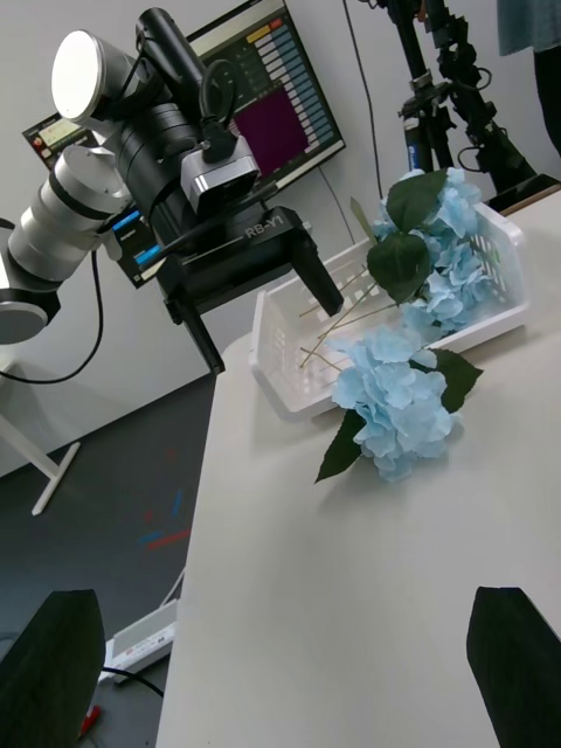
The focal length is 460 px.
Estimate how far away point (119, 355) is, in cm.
278.5
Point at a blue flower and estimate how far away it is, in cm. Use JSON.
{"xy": [402, 414], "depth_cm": 43.5}
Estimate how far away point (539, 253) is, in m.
0.674
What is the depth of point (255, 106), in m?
1.865
